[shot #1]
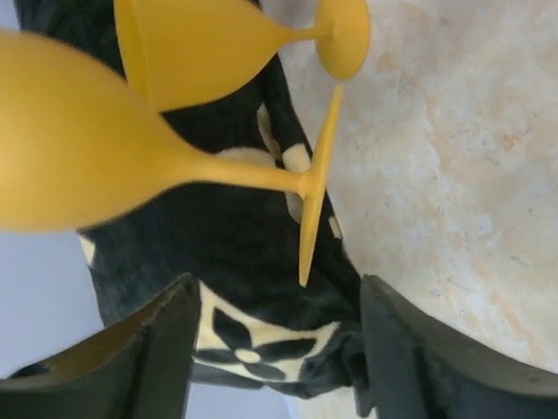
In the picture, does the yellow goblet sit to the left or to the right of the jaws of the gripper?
Left

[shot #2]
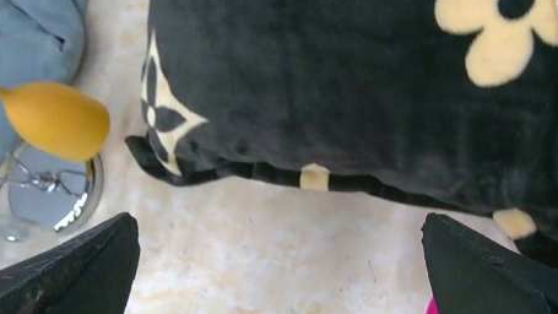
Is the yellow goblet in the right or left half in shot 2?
Left

